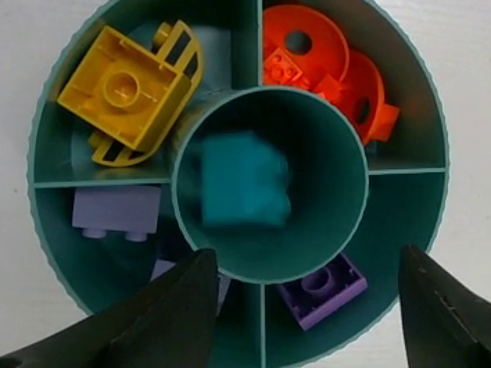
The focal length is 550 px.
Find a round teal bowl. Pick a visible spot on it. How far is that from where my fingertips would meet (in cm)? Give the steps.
Where the fingertips would meet: pixel (308, 258), depth ≈ 14.9 cm
Round teal bowl: pixel (357, 177), depth ≈ 18.3 cm
Ahead = object depth - fingertip depth = 18.3 - 14.9 = 3.4 cm
Right of the fingertips ≈ 1.5 cm
Down from the fingertips ≈ -2.3 cm
Distance = √(ahead² + right² + down²) = √(3.4² + 1.5² + (-2.3)²) = 4.4 cm
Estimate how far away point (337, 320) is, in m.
0.224
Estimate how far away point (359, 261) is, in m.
0.247
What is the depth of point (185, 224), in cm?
16.8
